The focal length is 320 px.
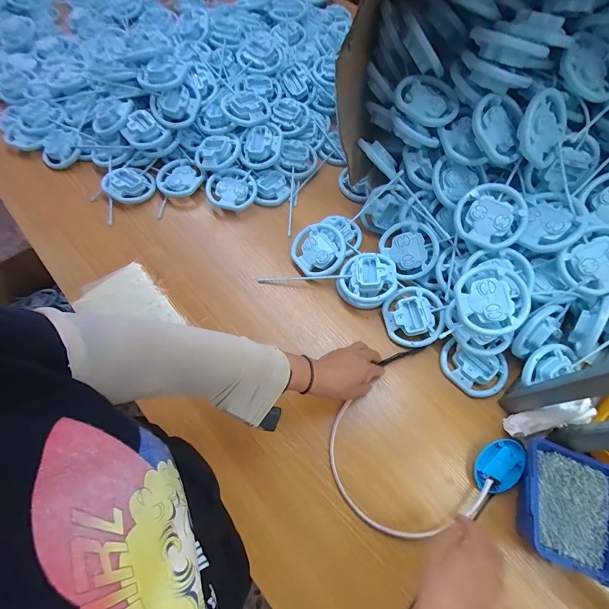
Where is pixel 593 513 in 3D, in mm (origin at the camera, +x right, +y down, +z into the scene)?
(370, 267, 409)

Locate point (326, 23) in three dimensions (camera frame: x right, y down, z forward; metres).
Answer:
(0.069, -0.876, 0.998)

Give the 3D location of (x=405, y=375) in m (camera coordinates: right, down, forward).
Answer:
(0.169, 0.119, 0.537)

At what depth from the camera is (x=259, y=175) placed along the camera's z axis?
72.2 cm

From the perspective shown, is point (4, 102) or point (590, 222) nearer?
point (590, 222)

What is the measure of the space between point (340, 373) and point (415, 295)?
0.219m

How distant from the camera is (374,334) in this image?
56.5 cm

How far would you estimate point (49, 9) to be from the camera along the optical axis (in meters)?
1.085

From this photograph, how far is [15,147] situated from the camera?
29.83 inches

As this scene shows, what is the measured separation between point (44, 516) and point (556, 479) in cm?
55.3

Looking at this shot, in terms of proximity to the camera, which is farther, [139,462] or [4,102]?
[4,102]

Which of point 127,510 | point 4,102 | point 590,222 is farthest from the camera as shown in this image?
point 4,102

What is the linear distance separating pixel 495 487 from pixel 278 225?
0.574m

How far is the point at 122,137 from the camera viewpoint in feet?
2.333

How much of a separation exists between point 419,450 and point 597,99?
57.6 centimetres

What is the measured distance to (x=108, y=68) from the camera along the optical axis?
734 mm

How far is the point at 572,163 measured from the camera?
0.518 meters

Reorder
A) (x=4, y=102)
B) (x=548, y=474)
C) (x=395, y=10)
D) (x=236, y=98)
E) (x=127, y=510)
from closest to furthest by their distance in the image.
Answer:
1. (x=127, y=510)
2. (x=548, y=474)
3. (x=395, y=10)
4. (x=236, y=98)
5. (x=4, y=102)

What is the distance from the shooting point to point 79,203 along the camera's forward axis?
0.722 metres

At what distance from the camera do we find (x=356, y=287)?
21.97 inches

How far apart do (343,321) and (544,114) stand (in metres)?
0.426

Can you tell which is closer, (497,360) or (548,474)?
(548,474)

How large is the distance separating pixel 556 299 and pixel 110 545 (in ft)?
1.942
